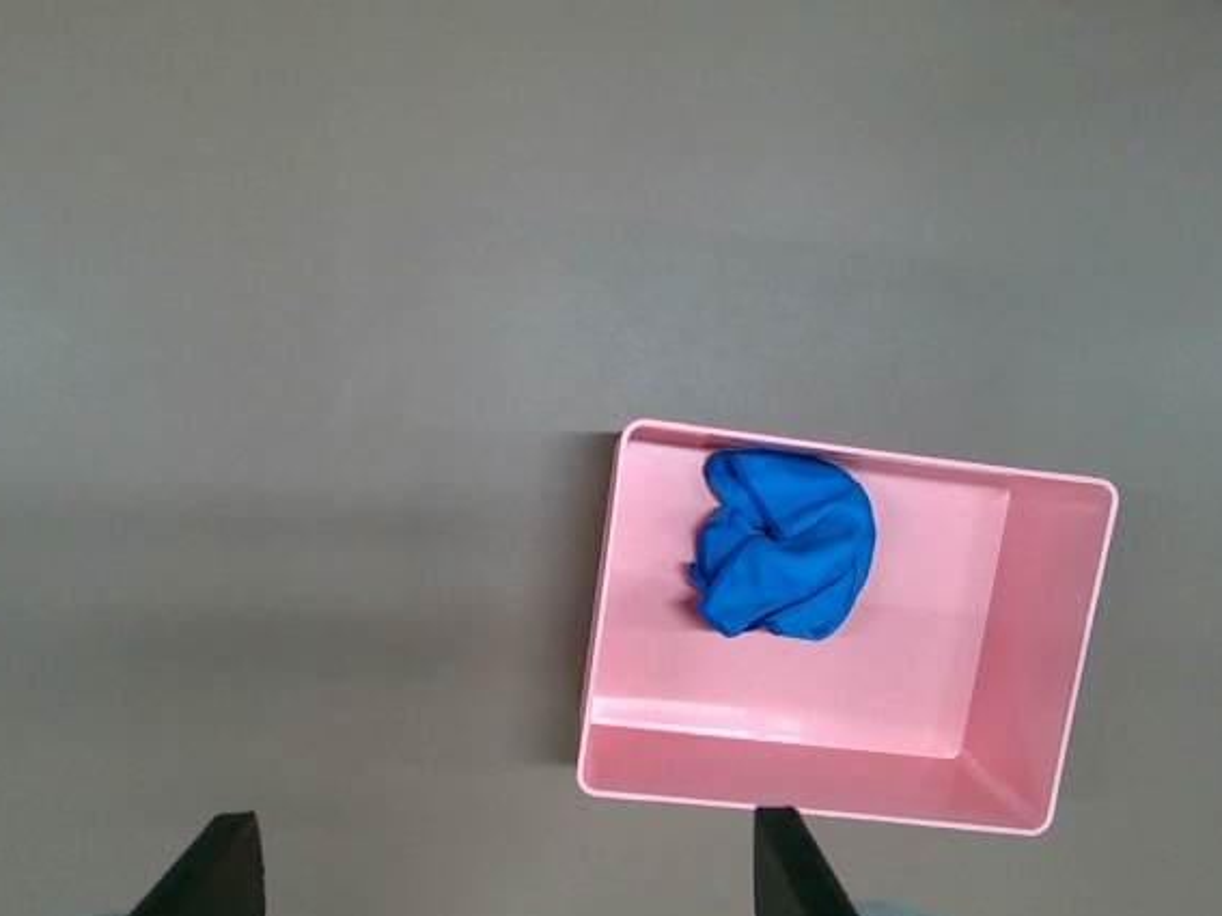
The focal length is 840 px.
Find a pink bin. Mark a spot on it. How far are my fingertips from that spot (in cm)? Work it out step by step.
Where the fingertips would meet: pixel (508, 824), depth ≈ 16.4 cm
Pink bin: pixel (925, 716), depth ≈ 64.8 cm
Ahead = object depth - fingertip depth = 64.8 - 16.4 = 48.4 cm
Right of the fingertips ≈ 29.4 cm
Down from the fingertips ≈ 9.3 cm
Total distance = √(ahead² + right² + down²) = √(48.4² + 29.4² + 9.3²) = 57.4 cm
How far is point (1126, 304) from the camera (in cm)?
61.1
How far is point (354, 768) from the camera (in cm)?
63.1
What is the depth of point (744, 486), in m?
0.595
